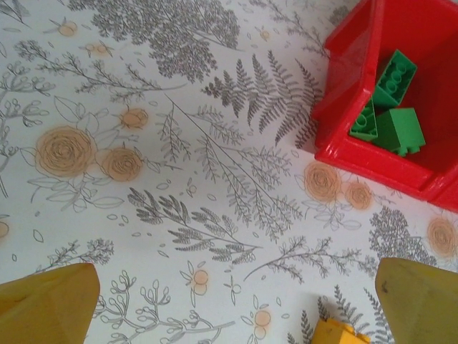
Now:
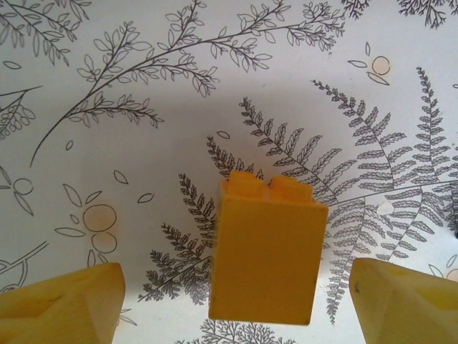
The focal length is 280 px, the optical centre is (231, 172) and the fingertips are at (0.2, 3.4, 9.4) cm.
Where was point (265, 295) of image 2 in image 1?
out of view
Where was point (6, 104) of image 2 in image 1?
[246, 249]
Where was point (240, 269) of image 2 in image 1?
out of view
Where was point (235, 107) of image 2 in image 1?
[332, 288]
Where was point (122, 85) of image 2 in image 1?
[293, 260]
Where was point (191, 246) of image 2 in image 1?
out of view
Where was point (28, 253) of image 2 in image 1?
[223, 324]
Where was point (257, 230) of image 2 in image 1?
out of view
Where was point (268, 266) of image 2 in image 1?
out of view
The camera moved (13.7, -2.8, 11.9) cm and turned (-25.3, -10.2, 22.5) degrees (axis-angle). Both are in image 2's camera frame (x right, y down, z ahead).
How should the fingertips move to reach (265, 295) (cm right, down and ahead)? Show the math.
Match in image 1: out of view, so can't triangulate
Estimated depth ≈ 9.2 cm
Right of the camera = (x - centre x) · depth / focal length = (265 - 231) · 9.2 / 280 = 1.1 cm
Down from the camera = (y - centre y) · depth / focal length = (295 - 172) · 9.2 / 280 = 4.0 cm
From the fingertips = (right, down, depth) - fingertips = (1.1, 4.0, 9.2) - (0.2, 3.4, 9.4) = (0.9, 0.6, -0.2) cm
Between the fingers? yes
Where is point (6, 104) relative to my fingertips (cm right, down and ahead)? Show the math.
Match in image 1: (246, 249)
Lens distortion: small
Without the rotation = (246, 249) rotated by (25.3, 10.2, -22.5) degrees = (300, 104)
Shift in x = 300 - 6 = 294 px
Pixels from centre = 300 - 231 = 69 px
Depth = (focal length · move right - pixels from centre · move ahead) / shift = (280 · 13.7 - 69 · 11.9) / 294 = (3836 - 821.1) / 294 = 3014.9 / 294 = 10.3 cm
Right of the camera = (x - centre x) · depth / focal length = (6 - 231) · 10.3 / 280 = -8.3 cm
Down from the camera = (y - centre y) · depth / focal length = (104 - 172) · 10.3 / 280 = -2.5 cm
From the fingertips = (right, down, depth) - fingertips = (-8.3, -2.5, 10.3) - (0.2, 3.4, 9.4) = (-8.5, -5.9, 0.9) cm
Between the fingers? no
